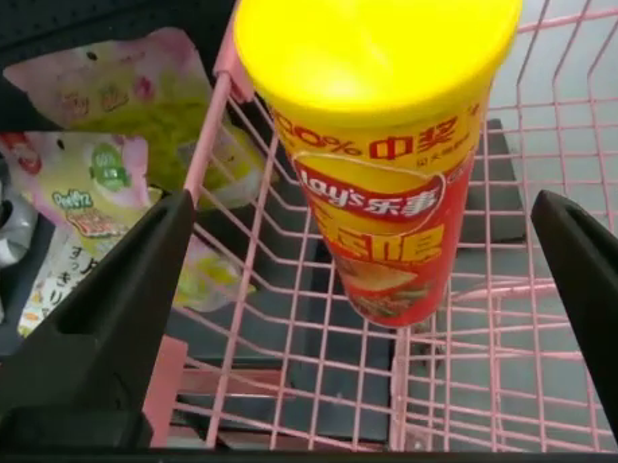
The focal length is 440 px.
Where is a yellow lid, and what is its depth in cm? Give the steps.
Pixel: (369, 51)
Edge pixels: (238, 52), (506, 52)
Size in the image = 506 − 238 = 268 px
Actual size ≈ 5.8 cm
Distance from the camera = focal length × actual size / size in the image = 440 × 5.8 / 268 = 9.5 cm
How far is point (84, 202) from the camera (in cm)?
32.8
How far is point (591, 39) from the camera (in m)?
1.062
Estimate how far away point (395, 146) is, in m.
0.104
